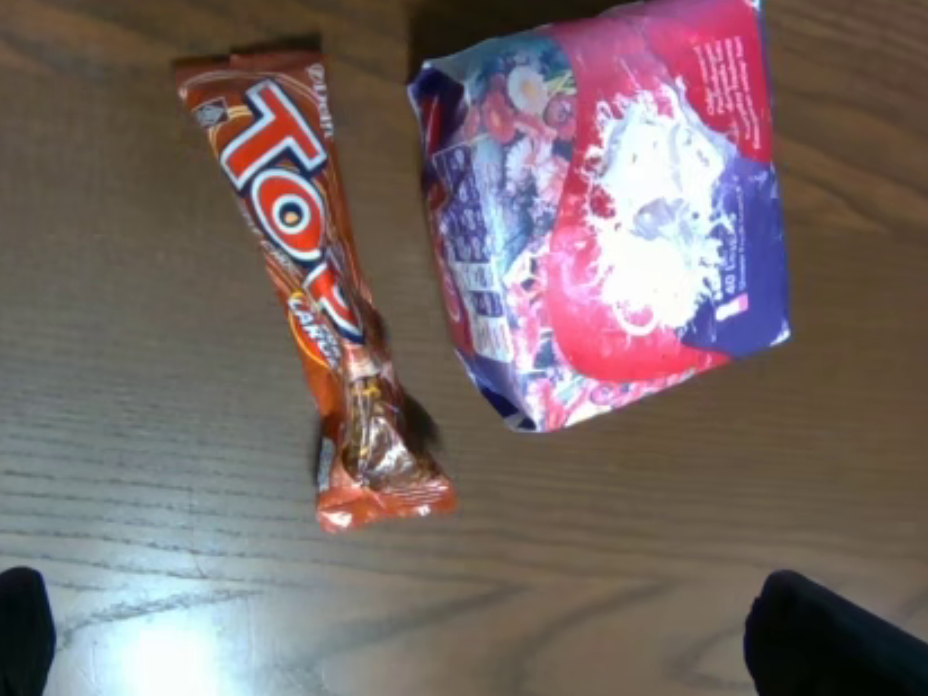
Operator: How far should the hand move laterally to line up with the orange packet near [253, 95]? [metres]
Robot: From here, 0.046 metres left.
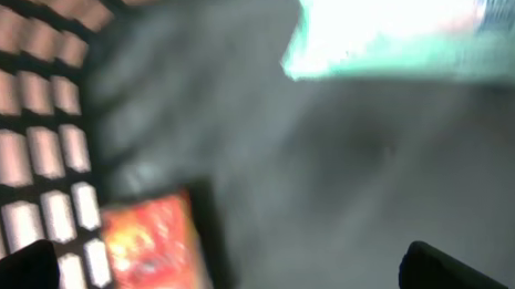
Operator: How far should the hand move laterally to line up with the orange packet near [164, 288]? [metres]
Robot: From here, 0.035 metres left.
